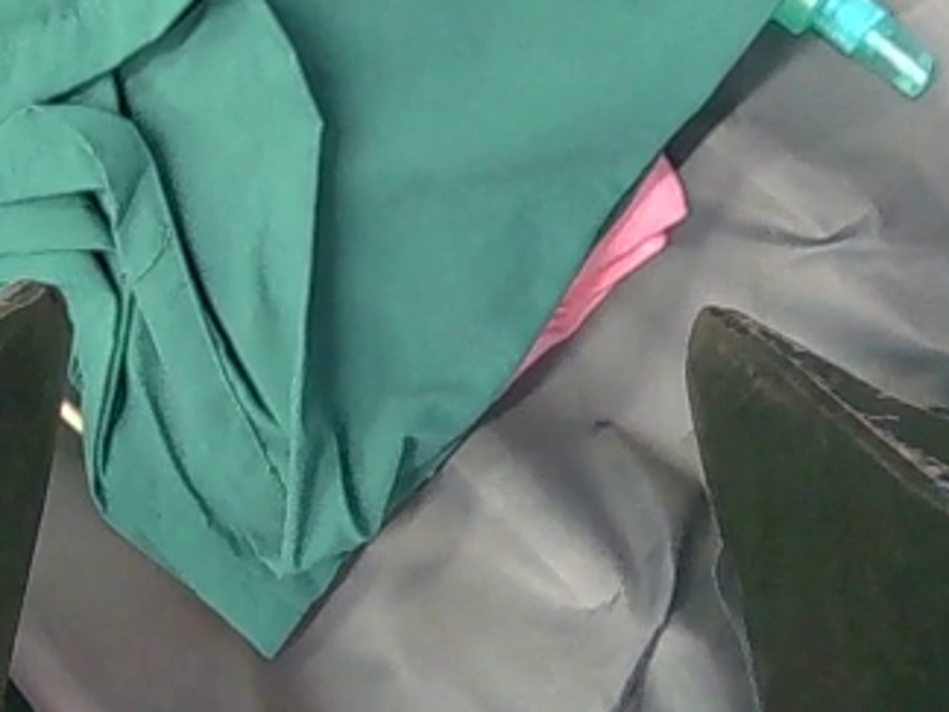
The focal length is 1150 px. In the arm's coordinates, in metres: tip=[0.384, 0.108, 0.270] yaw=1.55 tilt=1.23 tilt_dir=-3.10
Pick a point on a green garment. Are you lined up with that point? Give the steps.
Green garment: at (244, 16)
Where the gripper would land, going straight down: (505, 499)
Error right in the image: about -0.062 m
Error up in the image: about 0.127 m
Image right, in the arm's axes = (cos(yaw), sin(yaw)) = (cos(1.55), sin(1.55)) = (0.021, 1.000)
Image up, in the arm's axes = (-sin(yaw), cos(yaw)) = (-1.000, 0.021)
Move = error right * image right + error up * image up = -0.062 * (0.021, 1.000) + 0.127 * (-1.000, 0.021) = (-0.128, -0.059) m
Target = tip + move = (0.384, 0.108) + (-0.128, -0.059) = (0.256, 0.049) m
Length of the move = sqrt((-0.128)^2 + (-0.059)^2) = 0.141 m
Lined up (within 0.02 m)? 0.141 >= 0.02, so no
